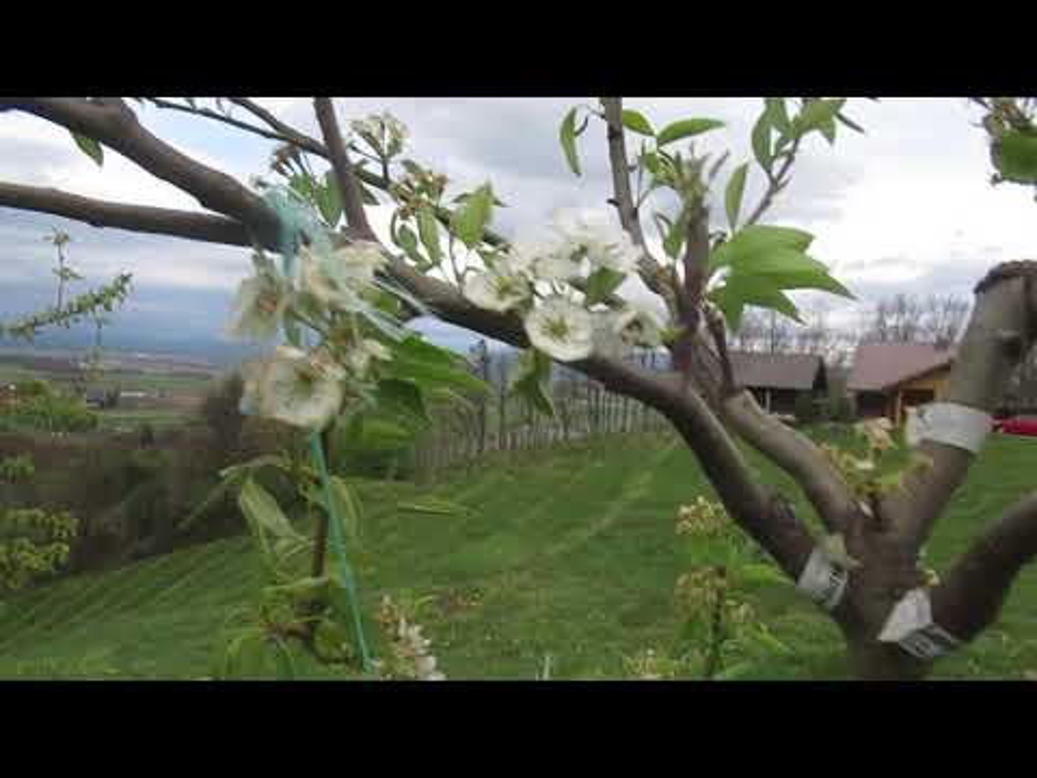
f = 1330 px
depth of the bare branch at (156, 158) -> I'd estimate 75.9 centimeters.
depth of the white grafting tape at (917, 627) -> I'd estimate 68.9 centimeters.
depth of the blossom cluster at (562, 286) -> I'd estimate 66.6 centimeters.
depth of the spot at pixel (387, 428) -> I'd estimate 73.6 centimeters.
